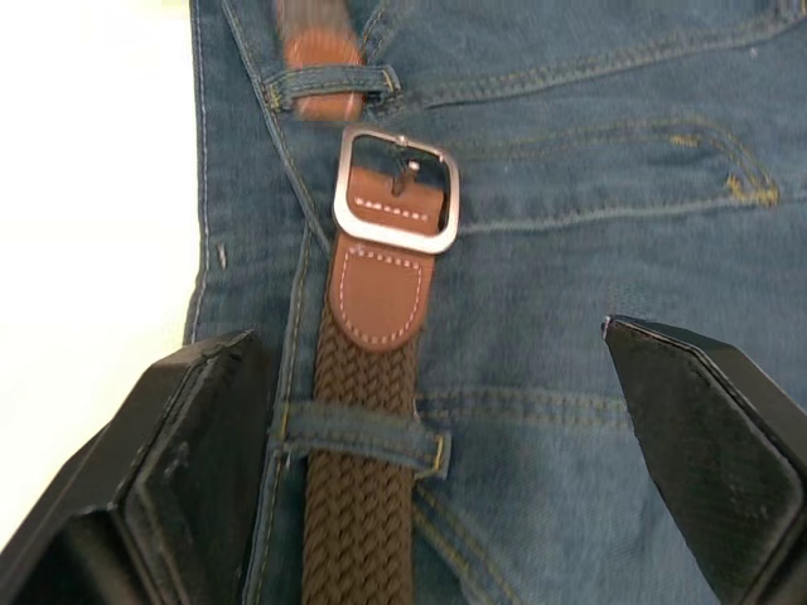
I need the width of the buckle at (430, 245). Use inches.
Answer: roughly 1.4 inches
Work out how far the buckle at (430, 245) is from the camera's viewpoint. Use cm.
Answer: roughly 13.3 centimeters
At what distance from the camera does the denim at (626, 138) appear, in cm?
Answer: roughly 18.4 centimeters
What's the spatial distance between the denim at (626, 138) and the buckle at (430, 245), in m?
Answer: roughly 0.103 meters
